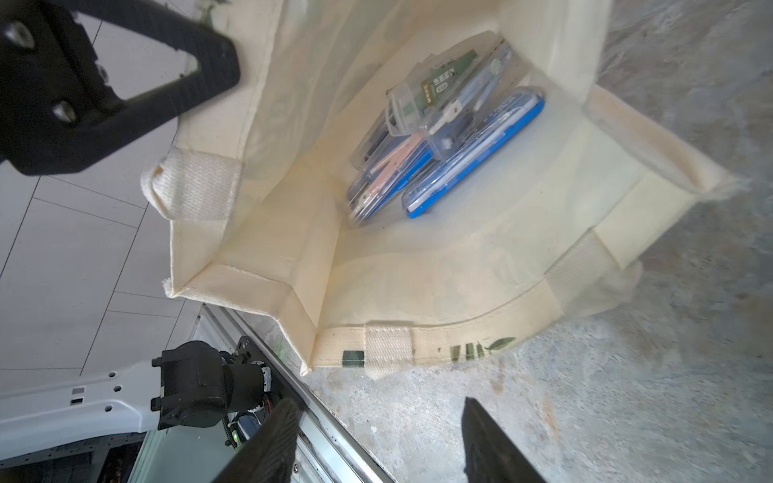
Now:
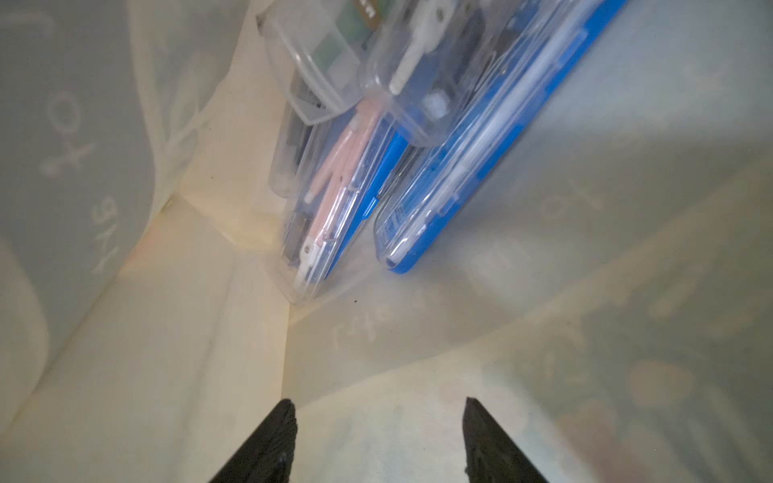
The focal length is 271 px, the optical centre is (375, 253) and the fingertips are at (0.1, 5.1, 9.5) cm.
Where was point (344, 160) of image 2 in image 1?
[398, 156]
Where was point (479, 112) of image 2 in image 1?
[463, 151]
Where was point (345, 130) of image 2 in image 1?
[402, 143]
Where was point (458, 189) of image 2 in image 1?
[447, 181]
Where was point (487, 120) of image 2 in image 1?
[465, 155]
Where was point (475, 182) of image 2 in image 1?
[455, 180]
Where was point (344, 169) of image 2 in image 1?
[397, 160]
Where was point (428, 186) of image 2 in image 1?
[435, 177]
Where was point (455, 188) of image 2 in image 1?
[446, 181]
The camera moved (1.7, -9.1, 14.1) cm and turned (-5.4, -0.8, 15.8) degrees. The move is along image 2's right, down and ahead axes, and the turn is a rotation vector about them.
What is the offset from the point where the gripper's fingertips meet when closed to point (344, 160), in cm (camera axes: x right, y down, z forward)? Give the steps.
Same point in image 1: (398, 156)
Lens distortion: small, but non-square pixels can throw off triangulation
Depth by eye ≈ 16.4 cm
Right of the camera ≈ -1.9 cm
Down from the camera ≈ -5.2 cm
From the fingertips = (right, down, depth) - fingertips = (-1.9, -5.2, 16.4) - (0.1, 5.1, 9.5) = (-2.0, -10.3, 6.9) cm
Between the fingers? no
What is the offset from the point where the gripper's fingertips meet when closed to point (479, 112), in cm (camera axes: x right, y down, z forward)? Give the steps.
Same point in image 1: (463, 151)
Lens distortion: small, but non-square pixels can throw off triangulation
Depth by eye ≈ 12.8 cm
Right of the camera ≈ 4.9 cm
Down from the camera ≈ -6.2 cm
From the fingertips = (right, down, depth) - fingertips = (4.9, -6.2, 12.8) - (0.1, 5.1, 9.5) = (4.8, -11.3, 3.3) cm
Between the fingers? no
